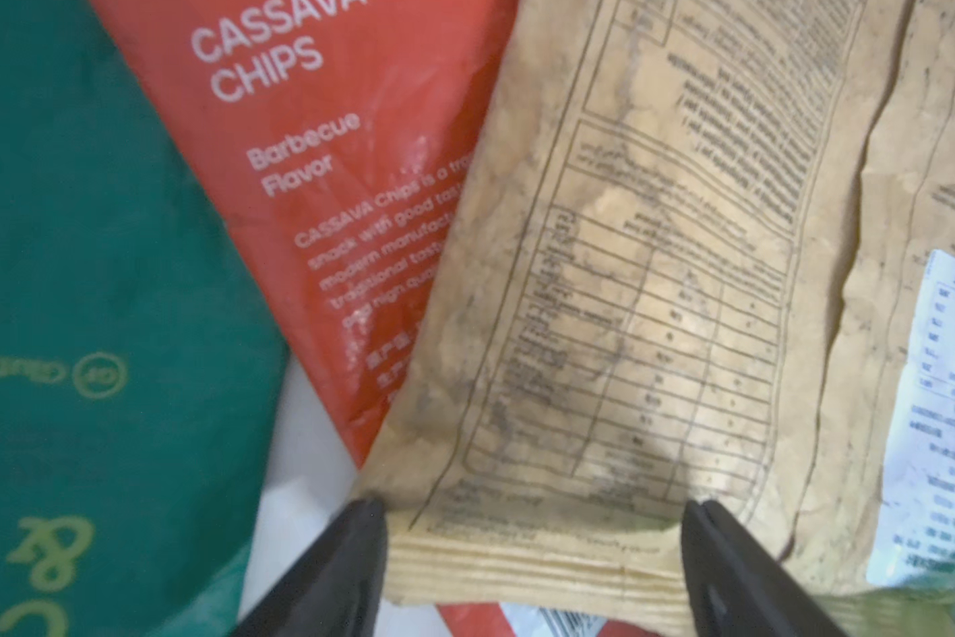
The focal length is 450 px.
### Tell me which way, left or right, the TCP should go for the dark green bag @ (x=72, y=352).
Left, I think.

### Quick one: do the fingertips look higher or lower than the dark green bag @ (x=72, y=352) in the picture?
In the picture, the fingertips appear lower than the dark green bag @ (x=72, y=352).

